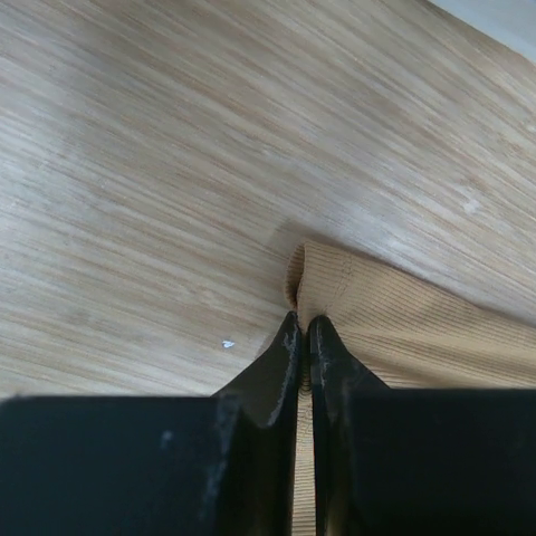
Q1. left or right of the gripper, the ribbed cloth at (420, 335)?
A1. right

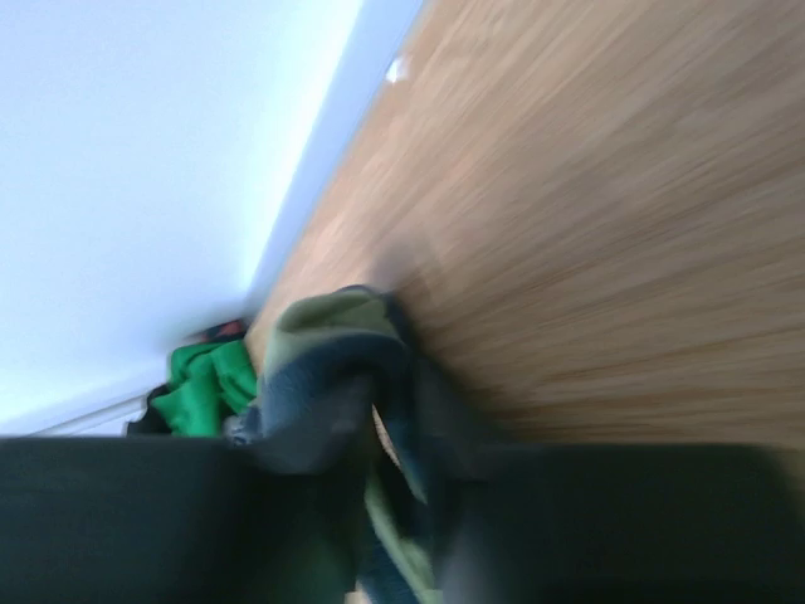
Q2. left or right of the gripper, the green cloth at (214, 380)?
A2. left

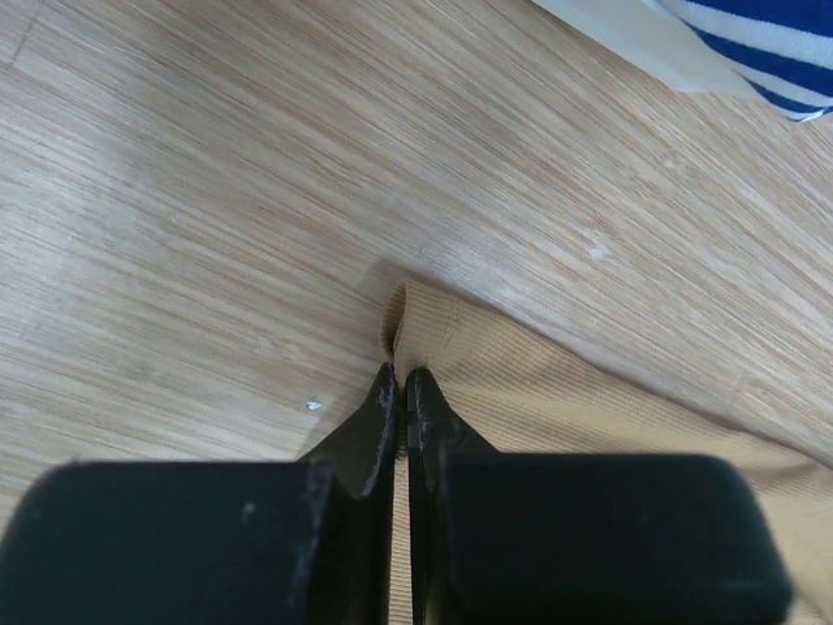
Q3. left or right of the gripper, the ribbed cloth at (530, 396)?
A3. right

